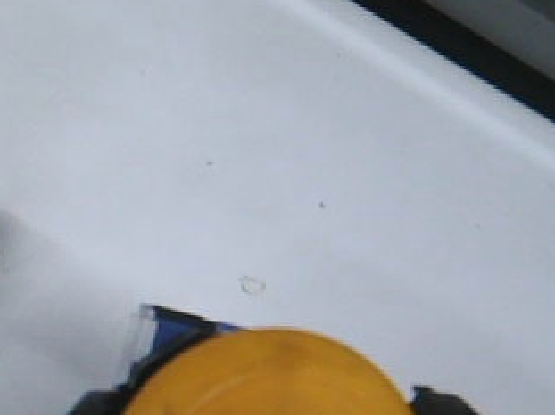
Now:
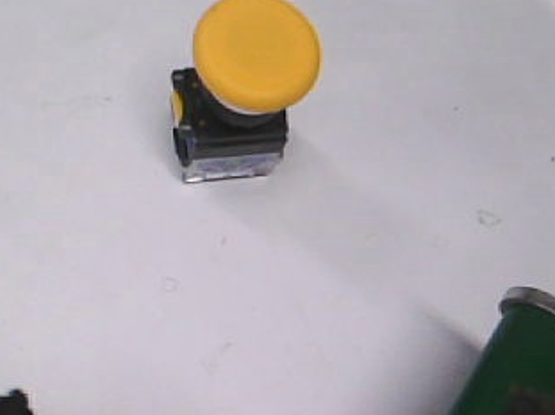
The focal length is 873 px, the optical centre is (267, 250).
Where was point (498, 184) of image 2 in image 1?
[262, 243]
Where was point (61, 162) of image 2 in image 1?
out of view
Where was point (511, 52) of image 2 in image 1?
[269, 84]
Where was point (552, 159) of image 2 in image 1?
[321, 204]
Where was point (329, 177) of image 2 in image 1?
[63, 267]
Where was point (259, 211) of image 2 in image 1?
out of view
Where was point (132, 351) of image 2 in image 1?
out of view
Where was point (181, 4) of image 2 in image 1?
out of view
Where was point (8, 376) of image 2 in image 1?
out of view
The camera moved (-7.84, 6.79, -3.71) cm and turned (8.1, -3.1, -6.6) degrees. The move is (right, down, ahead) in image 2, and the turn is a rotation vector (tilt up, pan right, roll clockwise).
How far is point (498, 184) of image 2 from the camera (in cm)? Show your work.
Same point in image 1: (262, 243)
Lens distortion: small
Without the rotation = (262, 243) rotated by (-8.1, 3.1, 6.6) degrees = (303, 369)
Parallax in x = 303 − 498 = -195 px
Pixels from centre = 303 − 267 = 36 px
Depth = (focal length × move right − pixels from centre × move ahead) / parallax = (873 × (-7.84) − 36 × (-3.71)) / (-195) = (-6844.32 − (-133.56)) / (-195) = -6710.76 / (-195) = 34.4 cm
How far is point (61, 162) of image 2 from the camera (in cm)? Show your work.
Same point in image 1: out of view, so can't triangulate
Estimated depth ≈ 31.0 cm
